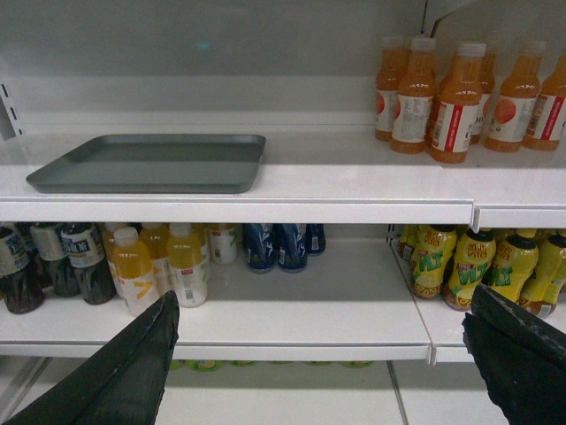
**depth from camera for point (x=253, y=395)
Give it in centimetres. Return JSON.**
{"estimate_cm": 84.7}

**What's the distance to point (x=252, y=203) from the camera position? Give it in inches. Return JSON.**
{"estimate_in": 20.0}

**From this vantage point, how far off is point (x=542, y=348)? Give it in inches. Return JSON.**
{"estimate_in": 3.0}

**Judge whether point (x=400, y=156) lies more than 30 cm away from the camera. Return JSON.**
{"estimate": true}

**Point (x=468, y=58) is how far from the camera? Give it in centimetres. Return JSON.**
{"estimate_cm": 58.4}

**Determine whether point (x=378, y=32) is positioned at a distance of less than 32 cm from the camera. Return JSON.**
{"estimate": false}

